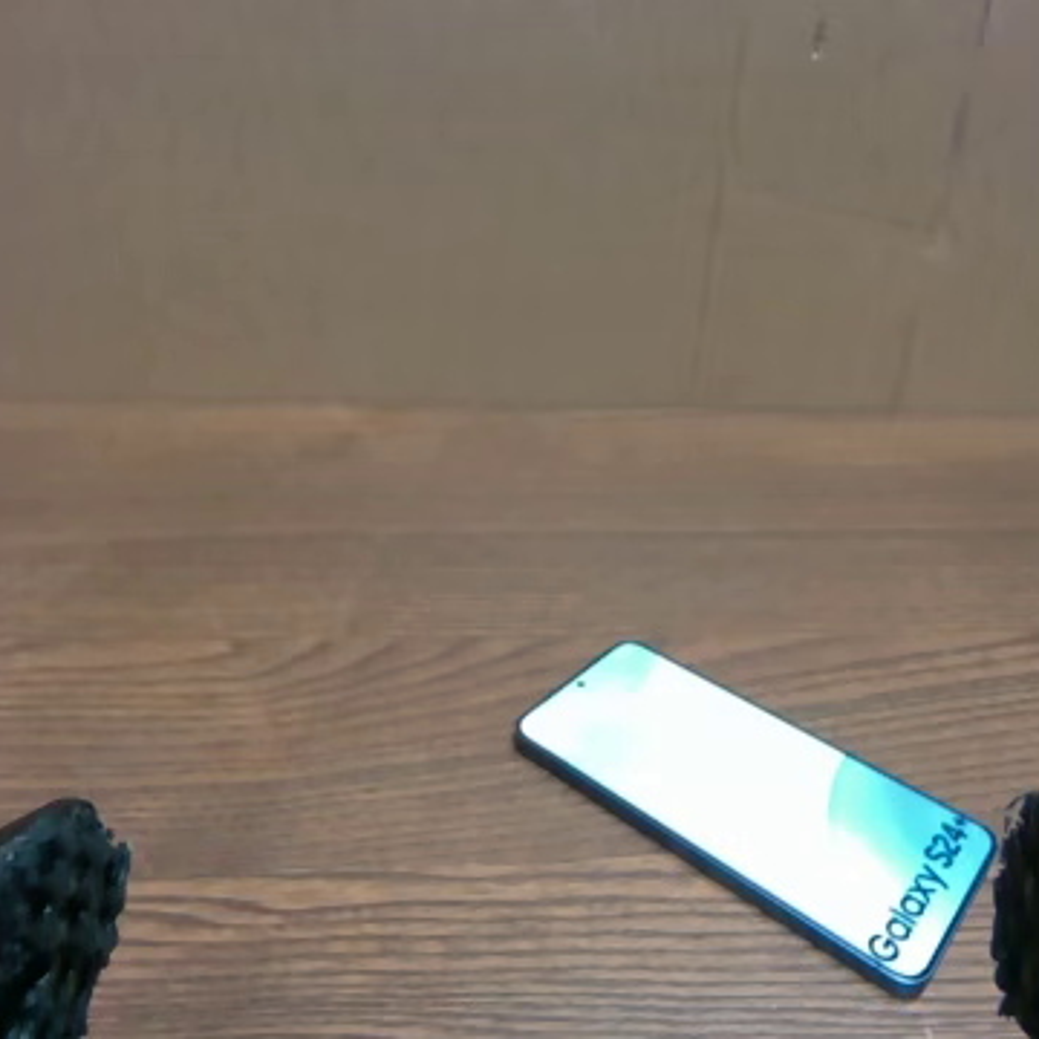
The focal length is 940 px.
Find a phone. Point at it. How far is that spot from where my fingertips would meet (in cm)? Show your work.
Where the fingertips would meet: at (561, 852), depth ≈ 9.5 cm
Phone: at (835, 847), depth ≈ 30.6 cm
Forward = object depth − fingertip depth = 30.6 − 9.5 = 21.1 cm
Right of the fingertips ≈ 8.7 cm
Down from the fingertips ≈ 7.3 cm
Straight-line distance = √(forward² + right² + down²) = √(21.1² + 8.7² + 7.3²) = 24.0 cm
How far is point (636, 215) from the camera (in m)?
0.580
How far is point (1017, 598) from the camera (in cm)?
45.6
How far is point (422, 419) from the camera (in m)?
0.603
